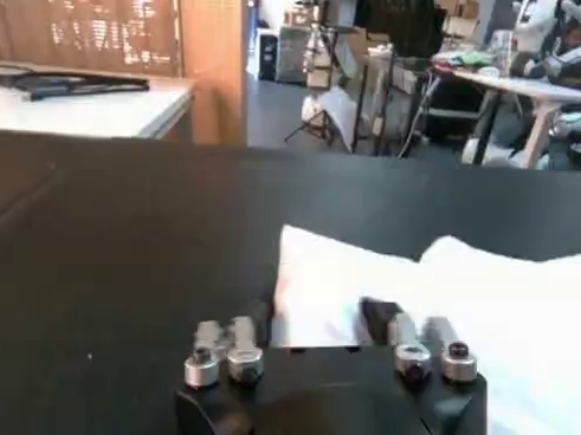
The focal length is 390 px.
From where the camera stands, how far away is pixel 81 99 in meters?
0.74

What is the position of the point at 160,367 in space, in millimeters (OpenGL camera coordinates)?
(-68, -78, -205)

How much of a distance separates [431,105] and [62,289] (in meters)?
4.04

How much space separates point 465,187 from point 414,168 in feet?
0.25

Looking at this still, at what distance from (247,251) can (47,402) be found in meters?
0.16

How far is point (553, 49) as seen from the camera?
2469mm

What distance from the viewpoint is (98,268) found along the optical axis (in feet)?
0.91

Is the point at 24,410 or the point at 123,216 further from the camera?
the point at 123,216

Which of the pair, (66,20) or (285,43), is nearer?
(66,20)

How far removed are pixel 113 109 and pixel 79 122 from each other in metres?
0.11

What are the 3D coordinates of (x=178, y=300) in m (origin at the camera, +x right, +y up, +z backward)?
(-0.072, -0.054, -0.253)

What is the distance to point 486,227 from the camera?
0.38 metres

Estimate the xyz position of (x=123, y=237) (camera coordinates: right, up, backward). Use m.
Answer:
(-0.134, -0.016, -0.317)

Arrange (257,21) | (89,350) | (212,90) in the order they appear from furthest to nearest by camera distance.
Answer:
(257,21) > (212,90) > (89,350)

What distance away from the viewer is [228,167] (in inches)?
18.99

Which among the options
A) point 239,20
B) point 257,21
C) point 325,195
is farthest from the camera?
point 257,21

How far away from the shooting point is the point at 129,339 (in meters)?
0.22

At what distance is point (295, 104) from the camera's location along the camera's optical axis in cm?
481.6

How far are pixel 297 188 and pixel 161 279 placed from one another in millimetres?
206

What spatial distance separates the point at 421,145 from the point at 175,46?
286.8cm

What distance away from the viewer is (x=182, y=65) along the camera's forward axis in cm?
111.8

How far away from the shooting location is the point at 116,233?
1.055 feet

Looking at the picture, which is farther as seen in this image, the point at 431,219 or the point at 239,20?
the point at 239,20
